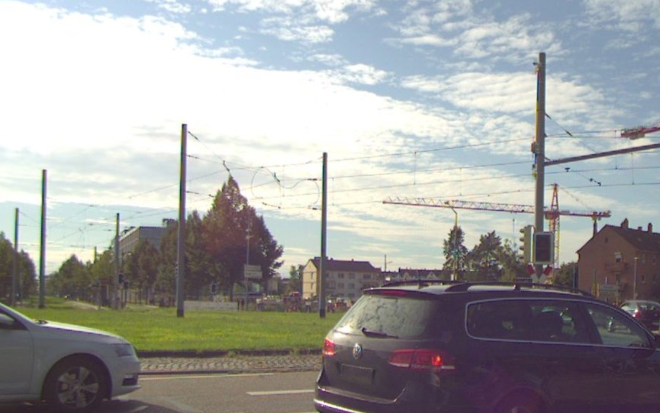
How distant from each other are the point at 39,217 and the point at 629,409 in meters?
47.1

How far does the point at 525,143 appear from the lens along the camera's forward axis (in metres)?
23.5

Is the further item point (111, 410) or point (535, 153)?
point (535, 153)

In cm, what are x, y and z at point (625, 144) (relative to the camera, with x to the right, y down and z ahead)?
(887, -178, 2221)

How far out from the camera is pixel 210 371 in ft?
39.0

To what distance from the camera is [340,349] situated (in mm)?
5275

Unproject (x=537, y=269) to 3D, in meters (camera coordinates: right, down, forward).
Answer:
(6.53, 1.87, 23.08)

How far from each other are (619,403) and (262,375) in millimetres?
3454

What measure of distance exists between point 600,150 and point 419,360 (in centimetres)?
1929

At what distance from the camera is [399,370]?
205 inches

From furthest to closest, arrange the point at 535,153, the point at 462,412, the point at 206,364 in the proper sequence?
the point at 535,153 > the point at 206,364 > the point at 462,412

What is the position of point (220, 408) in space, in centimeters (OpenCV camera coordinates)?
(-123, 221, 848)

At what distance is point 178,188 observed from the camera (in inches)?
1393

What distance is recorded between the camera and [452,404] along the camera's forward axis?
217 inches

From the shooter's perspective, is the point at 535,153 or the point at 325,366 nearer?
the point at 325,366

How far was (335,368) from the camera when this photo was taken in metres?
5.24

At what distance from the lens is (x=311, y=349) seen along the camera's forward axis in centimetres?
542

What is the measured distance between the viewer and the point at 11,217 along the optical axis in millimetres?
67419

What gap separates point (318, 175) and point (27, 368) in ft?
111

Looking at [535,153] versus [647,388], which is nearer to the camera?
[647,388]

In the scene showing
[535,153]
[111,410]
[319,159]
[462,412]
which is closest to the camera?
[462,412]

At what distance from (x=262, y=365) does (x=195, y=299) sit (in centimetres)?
5985

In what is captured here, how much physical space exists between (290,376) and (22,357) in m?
3.87
